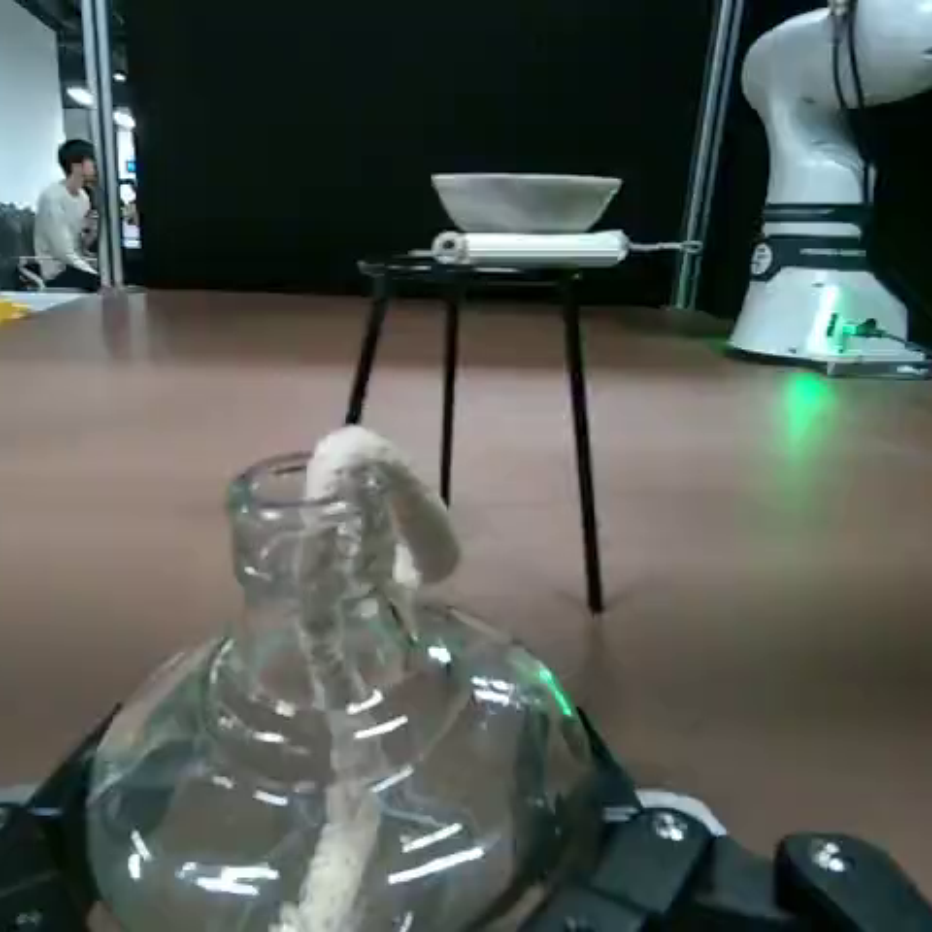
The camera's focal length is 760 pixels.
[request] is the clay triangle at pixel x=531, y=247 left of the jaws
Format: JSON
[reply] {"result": false}
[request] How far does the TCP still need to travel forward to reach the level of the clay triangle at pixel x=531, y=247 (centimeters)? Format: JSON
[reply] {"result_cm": 11.1}
